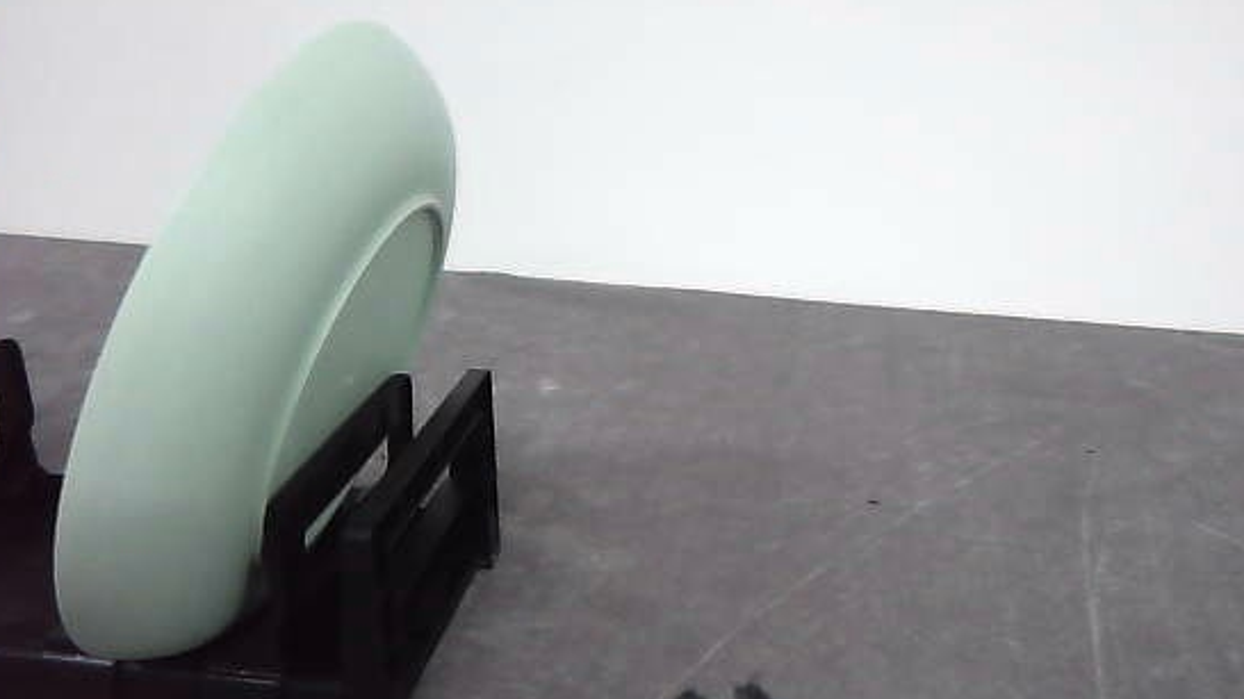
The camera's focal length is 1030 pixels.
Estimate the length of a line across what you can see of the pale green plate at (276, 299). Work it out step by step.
Physical span ≈ 16.9 cm
Opposite edges: (66, 624), (430, 78)
Apparent span = √((430 - 66)² + (624 - 78)²) = 656 px
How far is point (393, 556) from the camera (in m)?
0.296
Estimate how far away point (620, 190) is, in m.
0.680
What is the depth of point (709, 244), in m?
0.694
